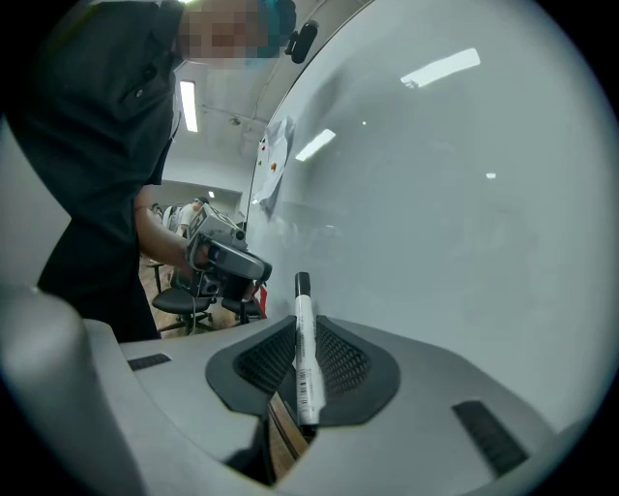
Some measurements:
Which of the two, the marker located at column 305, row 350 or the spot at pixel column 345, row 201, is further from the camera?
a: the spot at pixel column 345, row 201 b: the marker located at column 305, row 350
a

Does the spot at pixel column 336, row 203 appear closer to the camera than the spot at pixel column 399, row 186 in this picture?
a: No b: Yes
a

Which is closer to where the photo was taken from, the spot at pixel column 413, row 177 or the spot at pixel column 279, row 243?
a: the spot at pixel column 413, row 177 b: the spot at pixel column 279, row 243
a

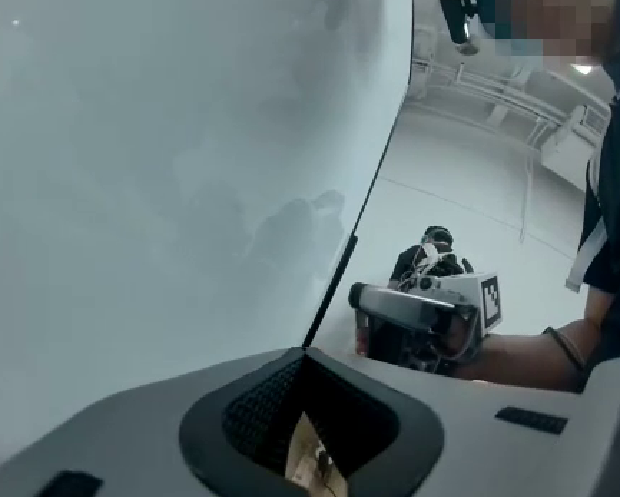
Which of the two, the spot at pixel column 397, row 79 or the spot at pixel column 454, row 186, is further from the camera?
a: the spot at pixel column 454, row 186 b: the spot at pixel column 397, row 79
a

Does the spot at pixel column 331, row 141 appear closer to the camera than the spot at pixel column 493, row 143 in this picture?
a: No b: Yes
b

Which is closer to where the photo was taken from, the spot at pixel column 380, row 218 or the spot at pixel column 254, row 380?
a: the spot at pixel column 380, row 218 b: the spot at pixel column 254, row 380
b

